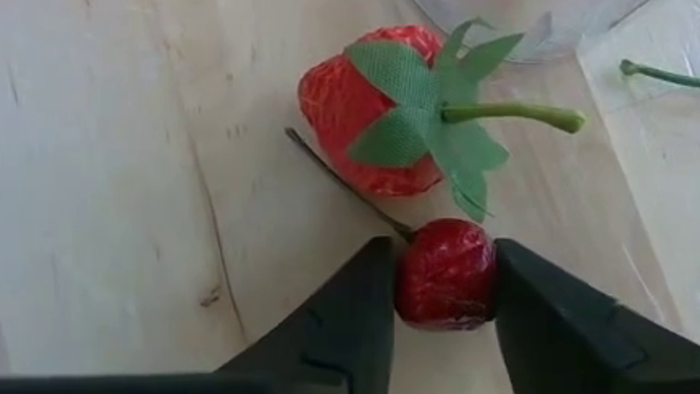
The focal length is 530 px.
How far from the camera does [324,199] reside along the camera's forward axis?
11.2 cm

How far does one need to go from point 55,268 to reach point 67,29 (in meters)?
0.051

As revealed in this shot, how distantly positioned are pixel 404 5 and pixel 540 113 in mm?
49

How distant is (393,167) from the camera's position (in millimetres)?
90

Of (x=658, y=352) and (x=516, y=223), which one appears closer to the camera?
(x=658, y=352)

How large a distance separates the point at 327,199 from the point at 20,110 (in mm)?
67

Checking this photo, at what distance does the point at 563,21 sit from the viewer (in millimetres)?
115

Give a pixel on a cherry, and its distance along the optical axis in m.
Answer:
(446, 275), 0.095 m

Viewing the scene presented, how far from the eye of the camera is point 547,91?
4.48 inches

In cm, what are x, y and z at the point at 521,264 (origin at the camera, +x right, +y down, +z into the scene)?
(3.0, 1.2, 8.9)

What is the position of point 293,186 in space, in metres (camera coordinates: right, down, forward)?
(-0.012, -0.002, 0.113)

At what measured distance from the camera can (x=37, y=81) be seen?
116mm

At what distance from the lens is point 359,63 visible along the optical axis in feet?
0.282

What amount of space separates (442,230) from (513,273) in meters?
0.017

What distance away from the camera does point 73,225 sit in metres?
0.113

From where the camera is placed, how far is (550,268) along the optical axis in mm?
87

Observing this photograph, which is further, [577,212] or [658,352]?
[577,212]

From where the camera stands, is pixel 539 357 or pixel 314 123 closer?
pixel 539 357
